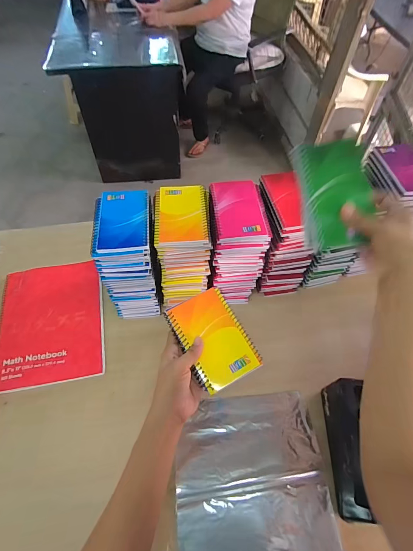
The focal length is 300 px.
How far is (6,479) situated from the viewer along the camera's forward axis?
555 mm

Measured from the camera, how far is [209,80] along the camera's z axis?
90.43 inches

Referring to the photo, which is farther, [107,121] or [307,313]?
[107,121]

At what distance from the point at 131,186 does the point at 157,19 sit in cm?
114.5

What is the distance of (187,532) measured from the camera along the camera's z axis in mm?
479

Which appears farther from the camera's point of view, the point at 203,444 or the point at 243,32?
the point at 243,32

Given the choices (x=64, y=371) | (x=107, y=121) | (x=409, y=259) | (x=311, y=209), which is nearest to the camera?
(x=409, y=259)

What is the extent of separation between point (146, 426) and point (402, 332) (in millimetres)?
314

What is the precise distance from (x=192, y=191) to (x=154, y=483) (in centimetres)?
44.4

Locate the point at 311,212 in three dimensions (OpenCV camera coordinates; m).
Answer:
(0.126, -0.076, 0.357)

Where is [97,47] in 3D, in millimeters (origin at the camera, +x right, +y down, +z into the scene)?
(-761, -1588, 2014)

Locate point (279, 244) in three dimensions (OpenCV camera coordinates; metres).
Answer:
(0.138, -0.059, 0.562)

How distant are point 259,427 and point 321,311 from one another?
1.069 ft

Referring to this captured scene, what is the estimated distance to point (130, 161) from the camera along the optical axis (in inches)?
85.97

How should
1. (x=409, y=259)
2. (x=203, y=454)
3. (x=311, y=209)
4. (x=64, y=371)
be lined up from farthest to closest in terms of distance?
(x=64, y=371) → (x=203, y=454) → (x=311, y=209) → (x=409, y=259)

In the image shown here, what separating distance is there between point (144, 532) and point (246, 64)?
272.7 cm

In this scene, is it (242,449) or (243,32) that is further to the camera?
(243,32)

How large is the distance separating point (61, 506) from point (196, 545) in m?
0.283

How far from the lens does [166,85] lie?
1.857 metres

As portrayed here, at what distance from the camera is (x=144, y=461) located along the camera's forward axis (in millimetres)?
344

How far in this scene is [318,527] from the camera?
1.637 feet

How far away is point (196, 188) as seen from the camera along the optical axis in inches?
21.48

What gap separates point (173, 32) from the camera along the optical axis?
201.4 centimetres
